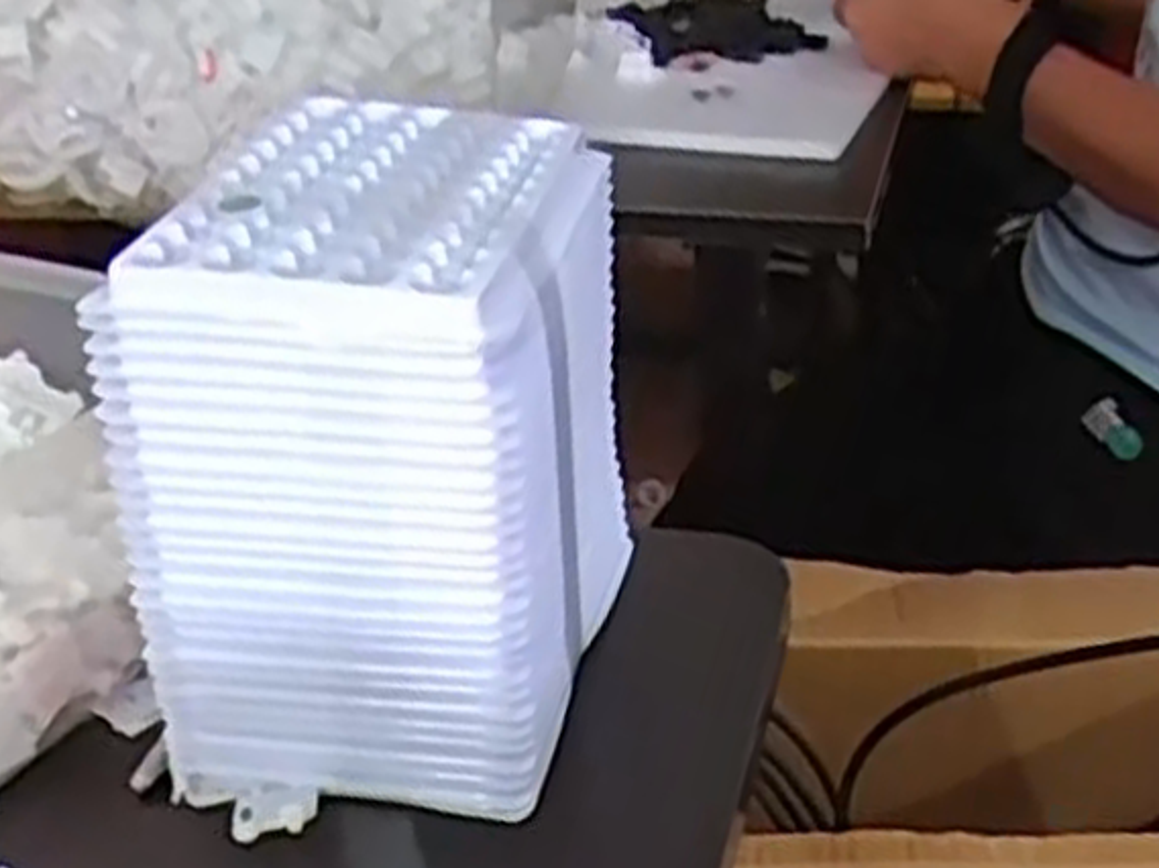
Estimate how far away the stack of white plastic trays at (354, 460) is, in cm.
41.8
